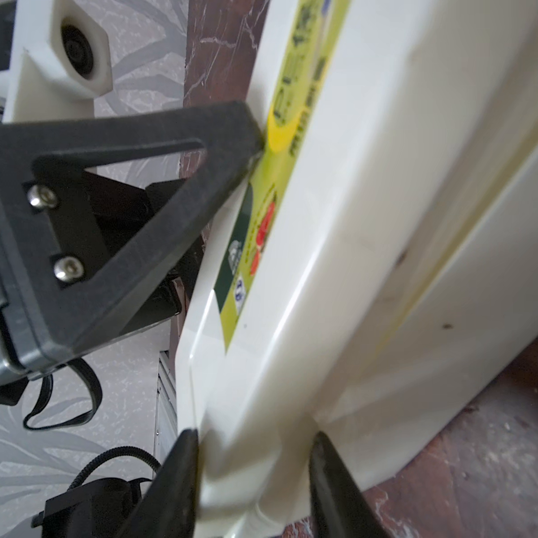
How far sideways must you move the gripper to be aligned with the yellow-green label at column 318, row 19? 1.3 cm to the right.
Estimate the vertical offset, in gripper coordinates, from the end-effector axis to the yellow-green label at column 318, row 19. 10.3 cm up.
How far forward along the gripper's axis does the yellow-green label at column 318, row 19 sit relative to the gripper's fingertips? 1.5 cm.
